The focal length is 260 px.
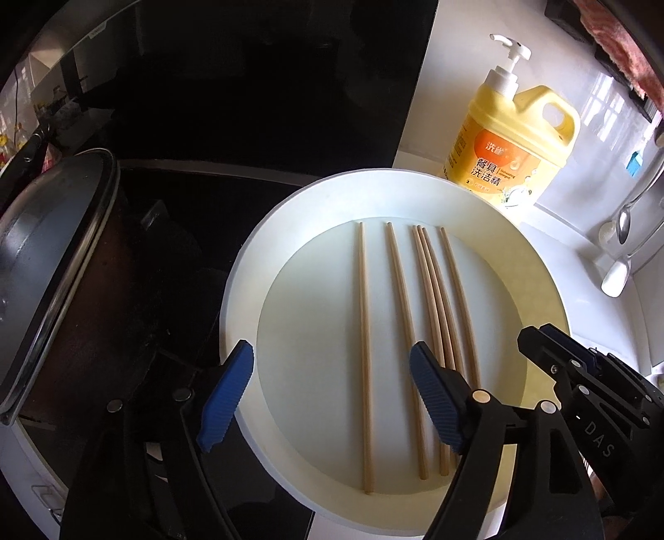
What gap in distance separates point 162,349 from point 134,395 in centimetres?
3.9

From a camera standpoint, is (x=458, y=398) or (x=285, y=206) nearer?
(x=458, y=398)

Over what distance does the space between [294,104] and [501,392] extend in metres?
0.35

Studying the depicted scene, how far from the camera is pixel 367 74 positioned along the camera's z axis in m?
0.18

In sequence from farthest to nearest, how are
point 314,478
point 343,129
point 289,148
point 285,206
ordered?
point 289,148
point 343,129
point 285,206
point 314,478

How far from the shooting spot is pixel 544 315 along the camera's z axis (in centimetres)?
18.5

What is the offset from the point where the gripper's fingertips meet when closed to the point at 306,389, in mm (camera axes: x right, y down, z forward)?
(-18, 46, 40)

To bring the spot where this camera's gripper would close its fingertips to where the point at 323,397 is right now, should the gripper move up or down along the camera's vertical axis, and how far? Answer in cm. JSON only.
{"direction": "down", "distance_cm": 5.1}

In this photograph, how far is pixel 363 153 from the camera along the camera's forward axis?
10.37 inches

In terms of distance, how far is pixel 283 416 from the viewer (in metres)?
0.16

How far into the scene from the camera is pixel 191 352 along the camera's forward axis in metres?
0.15

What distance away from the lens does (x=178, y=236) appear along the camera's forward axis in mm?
205

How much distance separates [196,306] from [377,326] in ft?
0.48

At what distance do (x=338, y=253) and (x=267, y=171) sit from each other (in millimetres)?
168

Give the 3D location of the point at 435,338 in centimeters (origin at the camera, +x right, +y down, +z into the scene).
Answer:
(8.6, 5.1, 19.6)

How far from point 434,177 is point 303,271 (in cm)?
15.5

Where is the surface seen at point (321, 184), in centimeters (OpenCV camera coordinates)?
(-0.9, -7.5, 19.7)

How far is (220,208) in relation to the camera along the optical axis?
0.28m

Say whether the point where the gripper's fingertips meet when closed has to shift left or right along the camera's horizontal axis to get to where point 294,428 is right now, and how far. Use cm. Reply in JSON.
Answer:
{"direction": "left", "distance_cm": 2.6}

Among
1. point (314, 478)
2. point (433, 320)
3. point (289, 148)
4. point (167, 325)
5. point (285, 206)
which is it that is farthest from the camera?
point (289, 148)

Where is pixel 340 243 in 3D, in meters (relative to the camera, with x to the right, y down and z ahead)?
(0.007, -0.032, 0.237)

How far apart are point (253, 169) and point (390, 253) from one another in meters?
0.22

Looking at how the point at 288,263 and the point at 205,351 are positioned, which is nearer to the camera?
the point at 205,351

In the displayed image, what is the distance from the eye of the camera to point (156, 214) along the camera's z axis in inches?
8.02

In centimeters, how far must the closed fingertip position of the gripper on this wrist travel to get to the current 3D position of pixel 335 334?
6.4

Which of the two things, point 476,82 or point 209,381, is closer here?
point 209,381

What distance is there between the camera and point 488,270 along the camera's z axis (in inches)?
9.53
